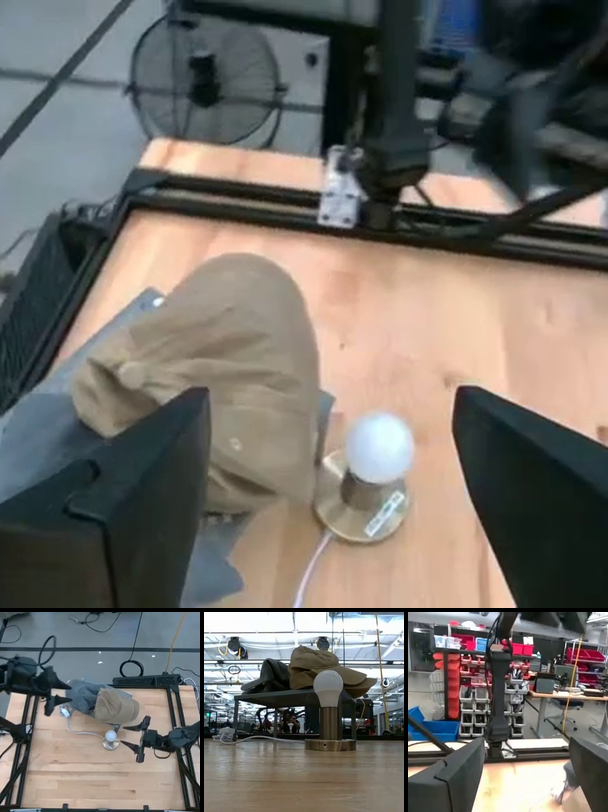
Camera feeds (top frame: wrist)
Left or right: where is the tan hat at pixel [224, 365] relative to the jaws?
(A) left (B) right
A
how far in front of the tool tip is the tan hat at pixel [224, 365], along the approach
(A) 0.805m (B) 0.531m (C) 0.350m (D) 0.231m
D
